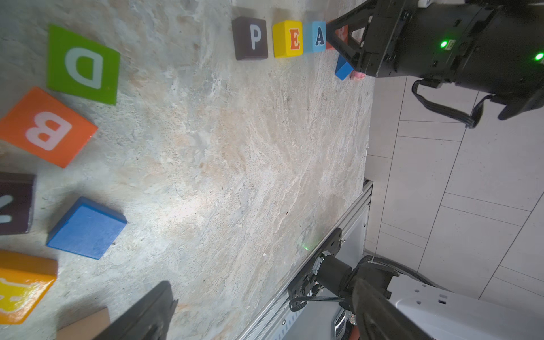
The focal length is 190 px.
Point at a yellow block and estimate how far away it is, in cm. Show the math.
Location: (286, 30)
Opposite edges: (272, 40), (302, 37)
Span in pixels = sqrt((302 - 272)^2 + (40 - 37)^2) = 30 px
True span: about 3.2 cm
Depth = focal length * true span / span in pixels = 190 * 3.2 / 30 = 20.3 cm
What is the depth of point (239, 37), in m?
0.169
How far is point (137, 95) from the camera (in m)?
0.135
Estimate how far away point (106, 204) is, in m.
0.138
